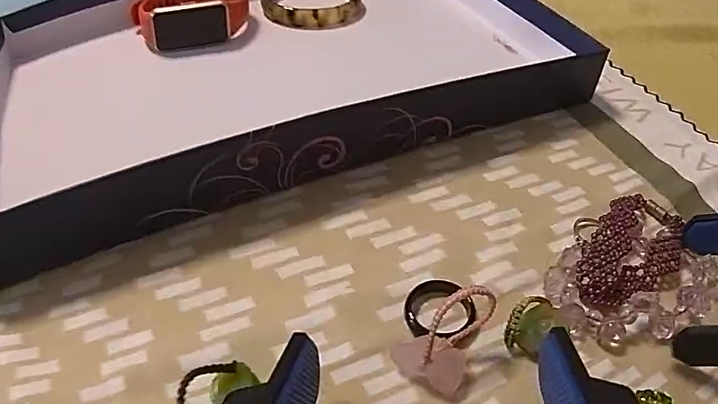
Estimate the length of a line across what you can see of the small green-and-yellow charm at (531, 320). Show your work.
True size ~ 2.0 cm
Endpoints: (512, 353), (545, 299)
Apparent size = sqrt((545 - 512)**2 + (353 - 299)**2) = 63 px
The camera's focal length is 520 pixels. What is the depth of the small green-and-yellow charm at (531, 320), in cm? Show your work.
Distance = focal length * true size / apparent size = 520 * 2.0 / 63 = 16.5 cm
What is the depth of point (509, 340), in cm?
15.4
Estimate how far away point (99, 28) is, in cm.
25.1
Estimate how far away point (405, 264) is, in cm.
17.4
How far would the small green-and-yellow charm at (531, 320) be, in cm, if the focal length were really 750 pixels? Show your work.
Distance = focal length * true size / apparent size = 750 * 2.0 / 63 = 23.8 cm
